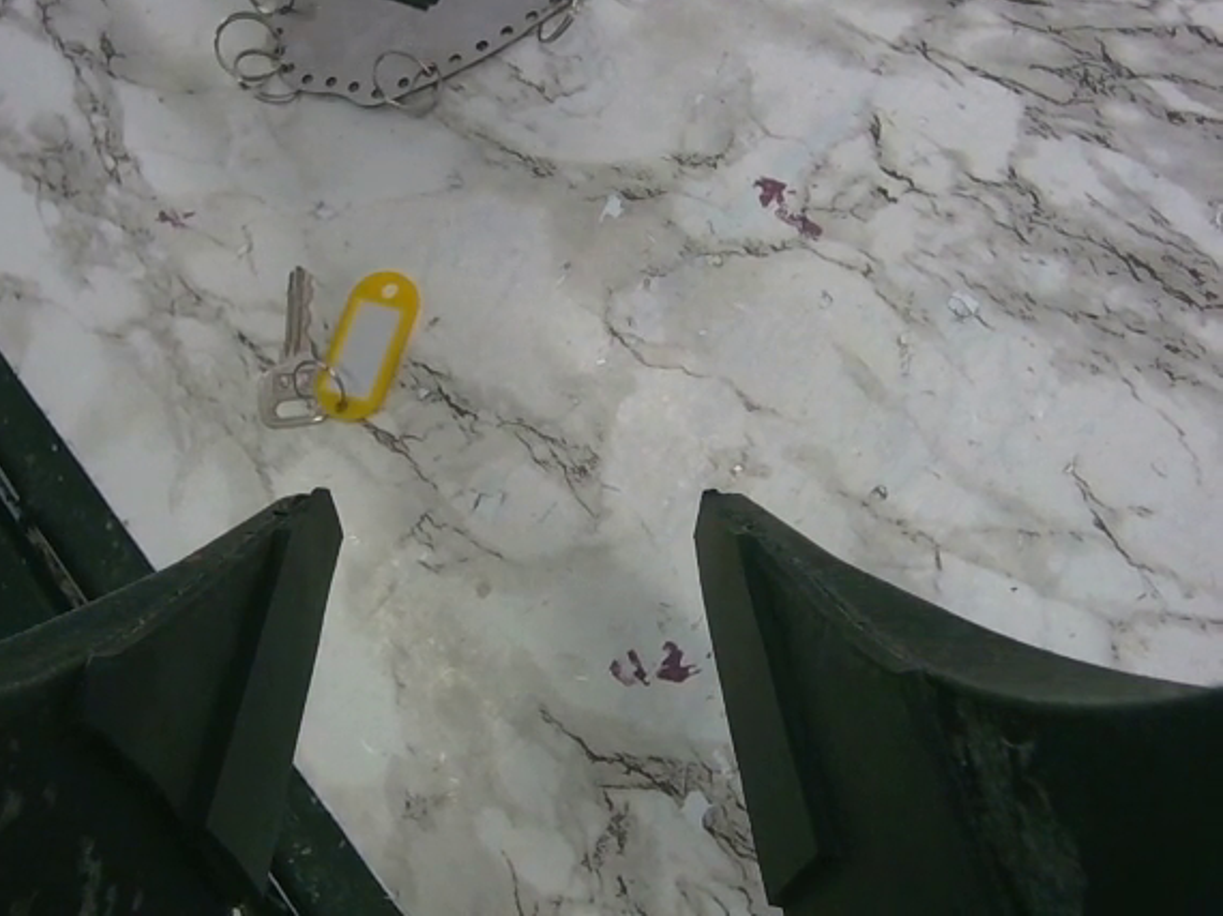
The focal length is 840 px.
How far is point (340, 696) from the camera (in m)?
0.23
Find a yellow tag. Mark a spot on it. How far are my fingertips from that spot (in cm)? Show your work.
Where the fingertips would meet: at (509, 517), depth ≈ 14.9 cm
Yellow tag: at (372, 335), depth ≈ 25.6 cm
Forward = object depth − fingertip depth = 25.6 − 14.9 = 10.7 cm
Right of the fingertips ≈ -4.6 cm
Down from the fingertips ≈ -4.1 cm
Total distance = √(forward² + right² + down²) = √(10.7² + (-4.6)² + (-4.1)²) = 12.3 cm
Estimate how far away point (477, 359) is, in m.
0.25
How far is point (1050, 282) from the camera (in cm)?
21.9
